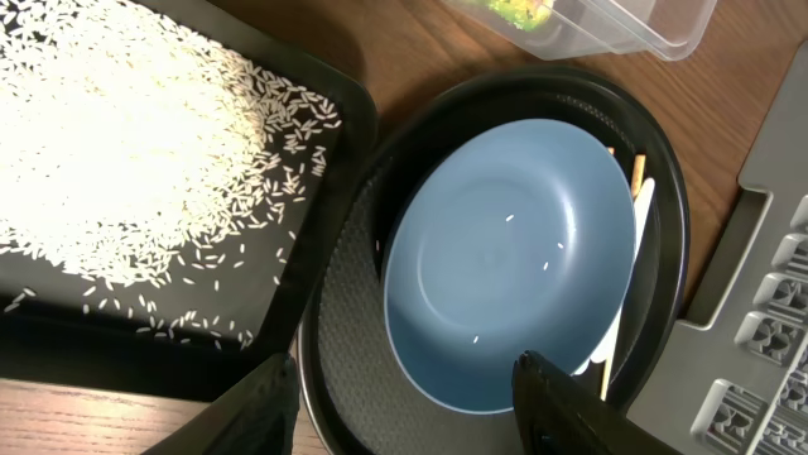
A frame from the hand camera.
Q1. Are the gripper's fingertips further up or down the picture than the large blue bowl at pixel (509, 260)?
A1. down

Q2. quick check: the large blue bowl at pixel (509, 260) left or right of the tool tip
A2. right

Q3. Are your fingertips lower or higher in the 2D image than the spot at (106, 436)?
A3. higher

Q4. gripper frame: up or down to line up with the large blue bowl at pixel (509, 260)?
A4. down

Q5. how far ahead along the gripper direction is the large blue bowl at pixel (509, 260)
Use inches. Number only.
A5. 8.1

